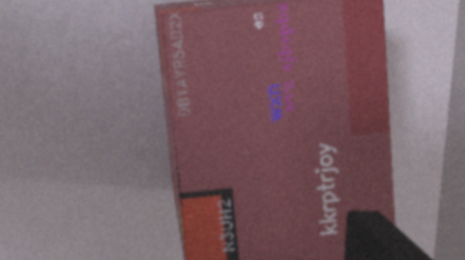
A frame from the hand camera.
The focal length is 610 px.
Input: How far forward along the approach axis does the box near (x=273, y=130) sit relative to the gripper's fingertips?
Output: 5.8 centimeters.
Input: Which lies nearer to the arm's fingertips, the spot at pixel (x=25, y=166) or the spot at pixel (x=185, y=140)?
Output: The spot at pixel (x=185, y=140).
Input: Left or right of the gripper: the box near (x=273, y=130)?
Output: Right.
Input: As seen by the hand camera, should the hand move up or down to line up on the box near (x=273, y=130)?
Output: Up.
